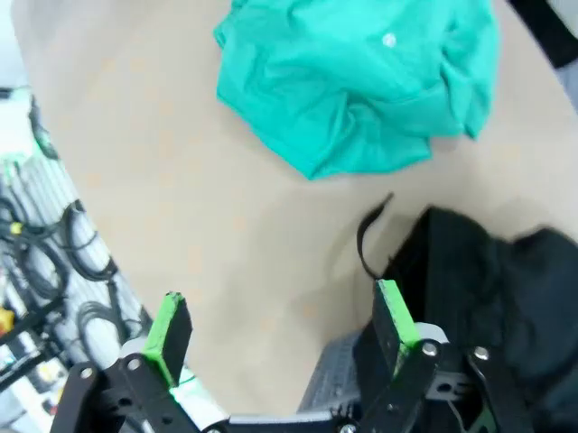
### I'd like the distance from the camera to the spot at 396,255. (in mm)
304 mm

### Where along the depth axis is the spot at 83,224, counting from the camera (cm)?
61.0 cm

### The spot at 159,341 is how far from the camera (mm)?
109 mm

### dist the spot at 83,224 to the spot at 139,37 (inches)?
17.0 in

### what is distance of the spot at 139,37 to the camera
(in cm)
34.6 cm

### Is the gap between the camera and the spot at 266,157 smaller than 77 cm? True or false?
True

